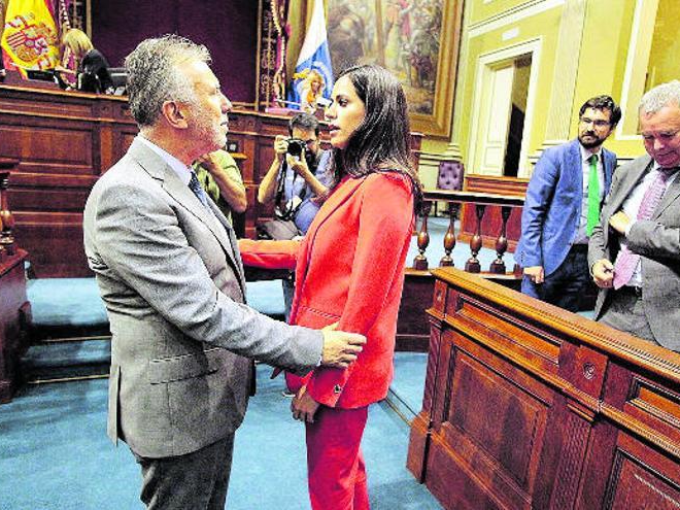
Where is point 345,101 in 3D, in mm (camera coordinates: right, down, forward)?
(17, -382, 1163)

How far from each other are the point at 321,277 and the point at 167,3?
8455 mm

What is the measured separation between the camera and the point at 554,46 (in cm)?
727

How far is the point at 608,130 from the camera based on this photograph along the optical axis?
2.43 m

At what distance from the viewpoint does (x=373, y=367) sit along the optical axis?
4.03ft

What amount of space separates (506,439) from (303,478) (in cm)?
100

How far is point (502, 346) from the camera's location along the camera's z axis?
5.34 feet

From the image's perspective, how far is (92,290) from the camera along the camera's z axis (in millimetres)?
3789

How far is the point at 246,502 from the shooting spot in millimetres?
1982

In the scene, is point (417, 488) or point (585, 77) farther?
point (585, 77)

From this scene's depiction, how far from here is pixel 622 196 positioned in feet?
5.79

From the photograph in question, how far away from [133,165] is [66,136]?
3.73 meters

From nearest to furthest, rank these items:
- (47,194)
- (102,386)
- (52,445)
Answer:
(52,445) → (102,386) → (47,194)

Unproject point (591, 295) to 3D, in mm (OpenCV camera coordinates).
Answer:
(2008, 320, 3572)

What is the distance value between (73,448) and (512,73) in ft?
28.7

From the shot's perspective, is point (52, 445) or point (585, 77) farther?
point (585, 77)

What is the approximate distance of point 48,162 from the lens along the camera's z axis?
4092 millimetres

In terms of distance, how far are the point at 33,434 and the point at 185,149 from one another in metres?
2.11

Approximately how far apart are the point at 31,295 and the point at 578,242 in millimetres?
3711

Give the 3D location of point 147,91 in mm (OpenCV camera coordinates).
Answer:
(-392, -337, 991)

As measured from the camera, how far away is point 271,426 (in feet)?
8.45

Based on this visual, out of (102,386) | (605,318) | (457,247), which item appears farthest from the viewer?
(457,247)

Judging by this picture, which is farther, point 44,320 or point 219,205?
point 44,320
